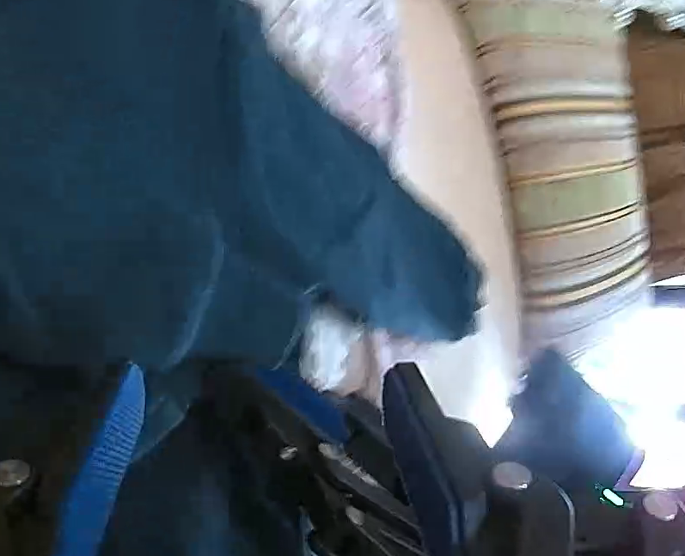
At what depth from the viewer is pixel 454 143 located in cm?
55.4

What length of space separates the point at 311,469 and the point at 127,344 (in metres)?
0.076

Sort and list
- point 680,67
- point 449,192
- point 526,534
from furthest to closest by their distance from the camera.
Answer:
1. point 680,67
2. point 449,192
3. point 526,534

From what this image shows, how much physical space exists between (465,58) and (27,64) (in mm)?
603

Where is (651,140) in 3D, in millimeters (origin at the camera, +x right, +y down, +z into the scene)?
(627, -258, 908)

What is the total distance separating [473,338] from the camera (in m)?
0.548

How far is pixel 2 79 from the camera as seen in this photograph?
13.5 centimetres

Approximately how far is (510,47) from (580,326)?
37.5cm

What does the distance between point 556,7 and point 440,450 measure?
30.42 inches

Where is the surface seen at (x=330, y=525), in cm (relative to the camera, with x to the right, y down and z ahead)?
(-0.2, 8.4, 16.6)

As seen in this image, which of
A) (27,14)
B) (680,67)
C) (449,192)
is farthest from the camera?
(680,67)

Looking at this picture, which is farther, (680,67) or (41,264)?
(680,67)

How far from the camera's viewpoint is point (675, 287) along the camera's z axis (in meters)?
1.107

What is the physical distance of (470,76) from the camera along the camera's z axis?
25.10 inches

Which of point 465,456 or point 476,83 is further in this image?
point 476,83

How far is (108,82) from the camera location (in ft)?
0.540

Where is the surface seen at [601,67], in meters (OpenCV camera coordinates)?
(0.398, -0.301, 0.683)

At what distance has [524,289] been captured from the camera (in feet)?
2.196

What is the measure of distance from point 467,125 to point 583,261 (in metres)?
0.241

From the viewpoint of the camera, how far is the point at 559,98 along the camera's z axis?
2.090ft

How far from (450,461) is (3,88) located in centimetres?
16.2

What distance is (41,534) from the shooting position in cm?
5.9

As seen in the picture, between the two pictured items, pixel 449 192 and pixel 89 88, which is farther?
pixel 449 192
